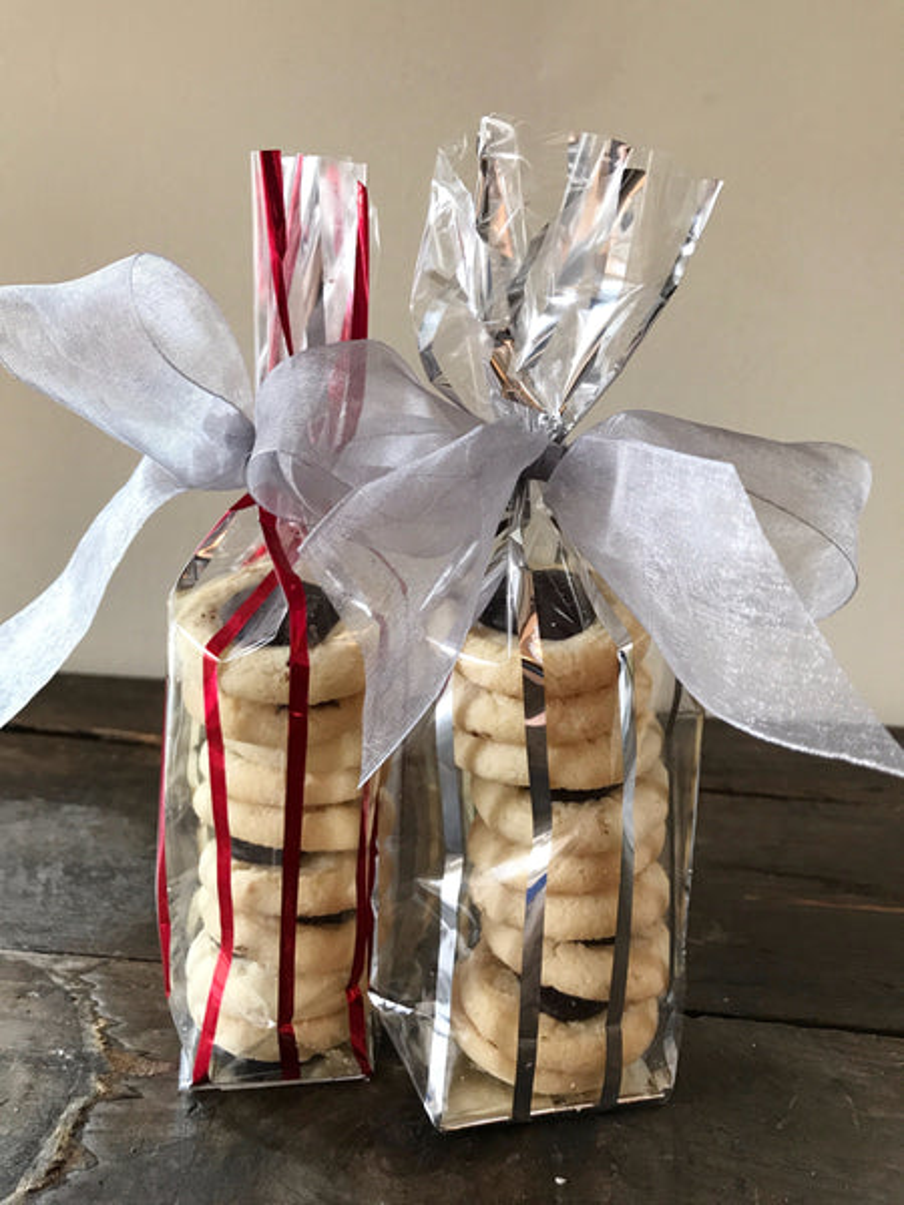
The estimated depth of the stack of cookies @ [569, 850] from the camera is 0.499 m.
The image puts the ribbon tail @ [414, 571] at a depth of 0.470 m.
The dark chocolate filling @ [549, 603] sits 0.502 m from the camera.
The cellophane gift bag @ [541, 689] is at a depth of 0.490 m.
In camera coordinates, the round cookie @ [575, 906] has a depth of 0.501 m.
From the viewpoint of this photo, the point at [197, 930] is 0.544 m away.
